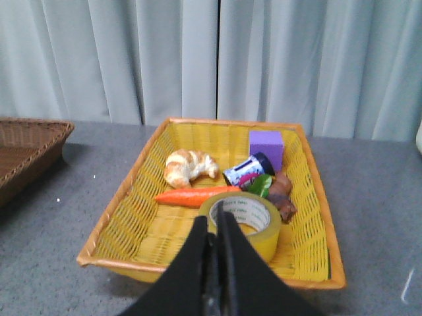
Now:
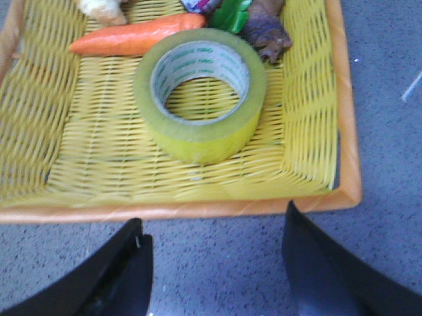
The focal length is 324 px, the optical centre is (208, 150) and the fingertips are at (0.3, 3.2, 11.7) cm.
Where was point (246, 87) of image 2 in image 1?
[268, 221]
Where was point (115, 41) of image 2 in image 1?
[185, 195]
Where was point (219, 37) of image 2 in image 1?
[252, 196]
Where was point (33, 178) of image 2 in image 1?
[121, 260]
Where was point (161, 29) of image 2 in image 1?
[215, 191]
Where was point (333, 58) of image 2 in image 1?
[321, 211]
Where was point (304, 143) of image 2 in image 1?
[307, 262]
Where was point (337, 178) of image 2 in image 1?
[330, 275]
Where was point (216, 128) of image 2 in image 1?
[249, 237]
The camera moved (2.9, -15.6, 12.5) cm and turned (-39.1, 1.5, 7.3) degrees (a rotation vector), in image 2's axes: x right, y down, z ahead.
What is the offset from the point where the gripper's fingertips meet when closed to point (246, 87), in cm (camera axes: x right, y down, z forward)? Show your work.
In image 1: (268, 221)
Lens distortion: small
With the camera's turn undone = (268, 221) rotated by (39.1, -1.5, -7.3) degrees = (258, -21)
Disparity in y = -21 - 87 = -108 px
Pixels from centre = -21 - 150 = -171 px
Depth = (focal length * move down - pixels from centre * move ahead) / disparity = (324 * (-15.6) - (-171) * 12.5) / (-108) = (-5054.4 - (-2137.5)) / (-108) = -2916.9 / (-108) = 27.0 cm
Right of the camera = (x - centre x) * depth / focal length = (246 - 208) * 27.0 / 324 = 3.2 cm
Down from the camera = (y - centre y) * depth / focal length = (87 - 150) * 27.0 / 324 = -5.2 cm
Offset = (right, down, depth) - fingertips = (3.2, -5.2, 27.0) - (0.3, 3.2, 11.7) = (2.9, -8.4, 15.3) cm
Is that point where the fingertips would close? no
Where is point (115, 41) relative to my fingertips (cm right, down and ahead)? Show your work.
In image 1: (185, 195)
Lens distortion: small
With the camera's turn undone = (185, 195) rotated by (39.1, -1.5, -7.3) degrees = (163, -42)
Disparity in y = -42 - 41 = -83 px
Pixels from centre = -42 - 150 = -192 px
Depth = (focal length * move down - pixels from centre * move ahead) / disparity = (324 * (-15.6) - (-192) * 12.5) / (-83) = (-5054.4 - (-2400)) / (-83) = -2654.4 / (-83) = 32.0 cm
Right of the camera = (x - centre x) * depth / focal length = (115 - 208) * 32.0 / 324 = -9.2 cm
Down from the camera = (y - centre y) * depth / focal length = (41 - 150) * 32.0 / 324 = -10.8 cm
Offset = (right, down, depth) - fingertips = (-9.2, -10.8, 32.0) - (0.3, 3.2, 11.7) = (-9.5, -14.0, 20.3) cm
Is that point where the fingertips would close? no
